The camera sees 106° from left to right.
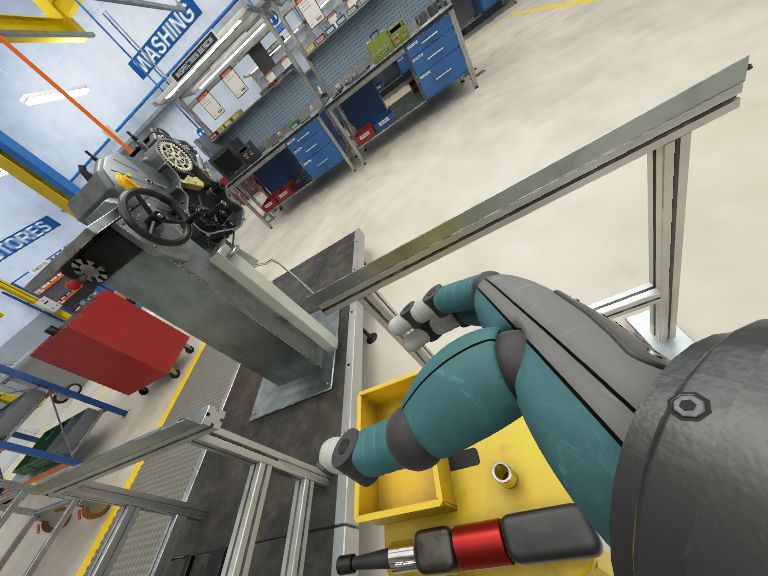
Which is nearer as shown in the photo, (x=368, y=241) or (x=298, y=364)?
(x=298, y=364)

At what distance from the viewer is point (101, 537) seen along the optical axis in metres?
1.900

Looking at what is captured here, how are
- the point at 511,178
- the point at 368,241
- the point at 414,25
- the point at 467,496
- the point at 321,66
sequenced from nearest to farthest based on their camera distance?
the point at 467,496
the point at 511,178
the point at 368,241
the point at 414,25
the point at 321,66

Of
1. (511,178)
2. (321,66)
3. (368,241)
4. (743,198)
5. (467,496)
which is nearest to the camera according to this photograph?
(467,496)

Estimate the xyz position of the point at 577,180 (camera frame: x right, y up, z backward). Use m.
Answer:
(0.384, 0.213, -0.574)

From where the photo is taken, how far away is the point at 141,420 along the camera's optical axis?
274.8 cm

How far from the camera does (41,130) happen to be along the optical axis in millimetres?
7497

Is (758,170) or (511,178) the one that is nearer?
(758,170)

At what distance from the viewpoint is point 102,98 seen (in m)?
7.106

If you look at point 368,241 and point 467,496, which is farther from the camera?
point 368,241

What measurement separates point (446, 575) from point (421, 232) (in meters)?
1.982

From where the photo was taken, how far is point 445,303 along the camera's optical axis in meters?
0.140

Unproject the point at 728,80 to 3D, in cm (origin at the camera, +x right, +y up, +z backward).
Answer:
(55.8, 33.6, -46.8)

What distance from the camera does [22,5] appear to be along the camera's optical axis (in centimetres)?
601.9

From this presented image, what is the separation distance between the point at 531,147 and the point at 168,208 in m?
2.268

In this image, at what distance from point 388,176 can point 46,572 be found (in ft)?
13.975

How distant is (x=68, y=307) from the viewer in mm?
7897

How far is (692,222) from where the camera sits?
1131mm

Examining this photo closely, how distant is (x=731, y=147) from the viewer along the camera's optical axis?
1.244 meters

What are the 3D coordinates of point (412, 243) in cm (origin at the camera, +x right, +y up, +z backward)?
(6.4, 9.9, -64.6)

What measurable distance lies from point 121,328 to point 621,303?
11.711 ft

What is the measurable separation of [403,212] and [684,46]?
2.108 metres

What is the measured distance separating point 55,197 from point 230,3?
18.291 ft
